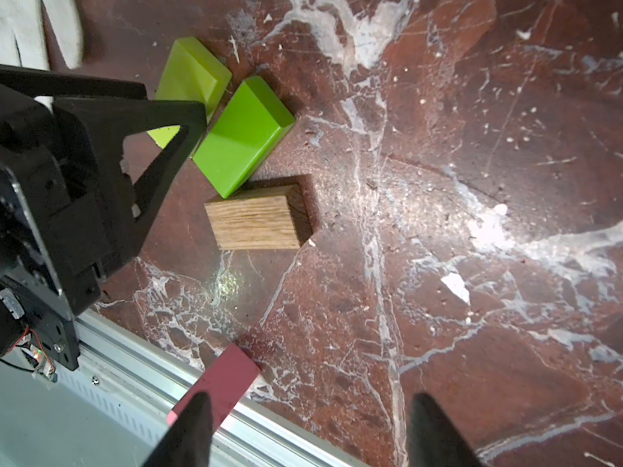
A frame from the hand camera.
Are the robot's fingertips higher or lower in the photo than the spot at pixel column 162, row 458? higher
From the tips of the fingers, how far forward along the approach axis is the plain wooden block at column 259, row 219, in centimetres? 12.5
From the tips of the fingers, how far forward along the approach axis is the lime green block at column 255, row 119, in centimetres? 12.7
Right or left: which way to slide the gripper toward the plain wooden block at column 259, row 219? left
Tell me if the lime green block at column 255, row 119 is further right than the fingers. no
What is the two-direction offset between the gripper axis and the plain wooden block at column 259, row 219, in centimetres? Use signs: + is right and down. [-2.9, 3.0]
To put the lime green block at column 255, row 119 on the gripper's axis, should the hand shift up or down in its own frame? up
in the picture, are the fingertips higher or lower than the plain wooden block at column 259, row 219 lower
